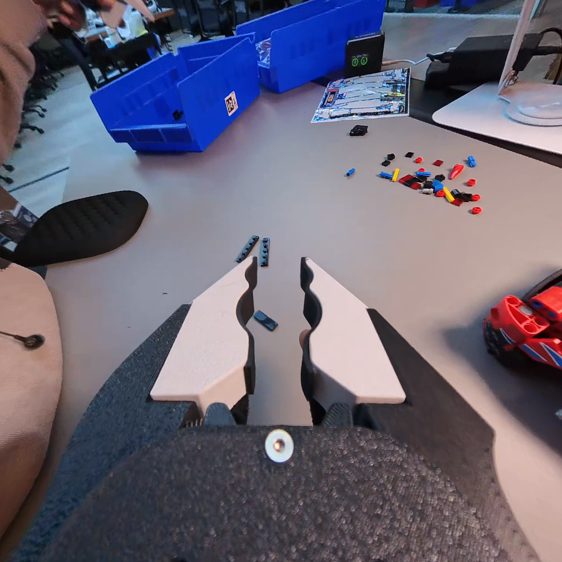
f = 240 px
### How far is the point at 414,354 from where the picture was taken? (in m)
0.075

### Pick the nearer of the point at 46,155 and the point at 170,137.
point at 170,137

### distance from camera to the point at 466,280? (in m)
0.199

